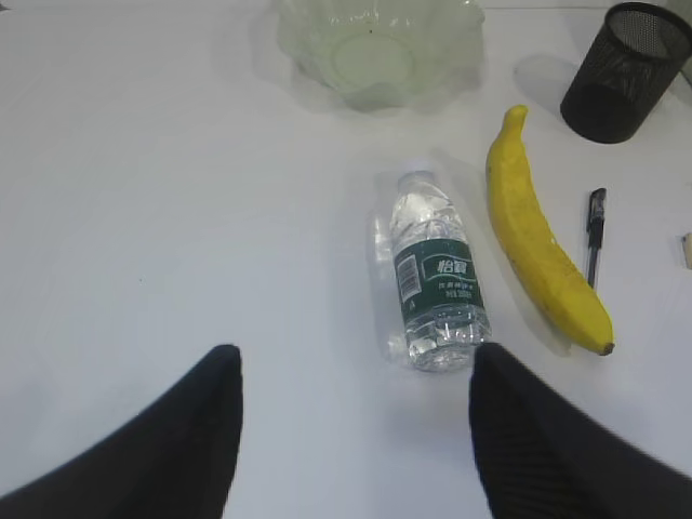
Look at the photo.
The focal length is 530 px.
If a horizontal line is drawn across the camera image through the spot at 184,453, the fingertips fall above it.
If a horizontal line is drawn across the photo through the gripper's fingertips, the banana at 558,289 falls above it.
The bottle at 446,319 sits 0.247 meters from the gripper's fingertips.
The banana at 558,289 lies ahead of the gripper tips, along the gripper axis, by 0.259 meters.
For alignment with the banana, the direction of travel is right.
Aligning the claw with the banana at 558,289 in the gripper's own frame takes 0.154 meters right and 0.103 meters down.
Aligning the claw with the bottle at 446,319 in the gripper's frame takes 0.063 meters right and 0.105 meters down.
